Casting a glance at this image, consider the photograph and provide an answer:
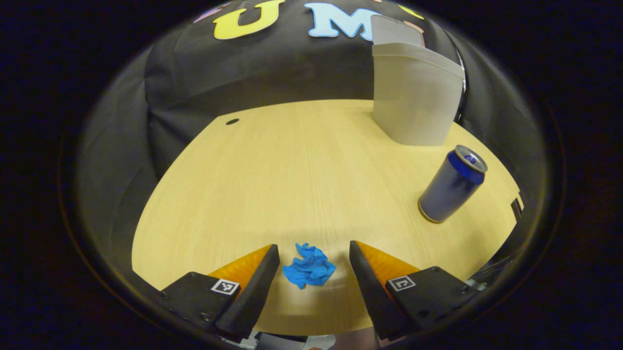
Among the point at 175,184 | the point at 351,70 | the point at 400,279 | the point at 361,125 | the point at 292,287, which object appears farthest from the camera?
the point at 351,70

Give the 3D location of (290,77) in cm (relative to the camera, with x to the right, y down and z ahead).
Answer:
(-8.7, -52.3, 55.8)

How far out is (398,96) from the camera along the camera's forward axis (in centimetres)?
26.7

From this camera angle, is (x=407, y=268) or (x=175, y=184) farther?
(x=175, y=184)

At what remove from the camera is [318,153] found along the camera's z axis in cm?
31.5

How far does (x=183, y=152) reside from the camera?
388mm

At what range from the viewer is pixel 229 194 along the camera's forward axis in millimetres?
246

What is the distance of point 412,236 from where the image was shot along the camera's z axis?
0.167m

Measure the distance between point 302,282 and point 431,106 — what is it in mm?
437

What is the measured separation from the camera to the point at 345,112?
51.1 cm

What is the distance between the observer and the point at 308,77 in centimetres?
56.8

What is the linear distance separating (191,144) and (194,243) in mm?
436

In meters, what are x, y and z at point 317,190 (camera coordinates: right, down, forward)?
(0.012, 0.021, 0.242)

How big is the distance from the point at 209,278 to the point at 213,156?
1.192ft

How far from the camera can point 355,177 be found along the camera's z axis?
25.8 centimetres

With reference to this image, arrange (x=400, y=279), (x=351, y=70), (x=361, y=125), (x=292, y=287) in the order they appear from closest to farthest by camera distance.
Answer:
(x=400, y=279)
(x=292, y=287)
(x=361, y=125)
(x=351, y=70)

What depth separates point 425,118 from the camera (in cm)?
26.5

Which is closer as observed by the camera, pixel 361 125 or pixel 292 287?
pixel 292 287

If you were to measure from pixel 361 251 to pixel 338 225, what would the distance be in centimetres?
7.3

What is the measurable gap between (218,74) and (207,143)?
1.415ft

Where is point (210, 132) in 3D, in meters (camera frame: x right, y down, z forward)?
(-0.381, -0.202, 0.481)

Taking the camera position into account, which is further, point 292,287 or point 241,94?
point 241,94

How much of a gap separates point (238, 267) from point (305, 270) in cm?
7.4
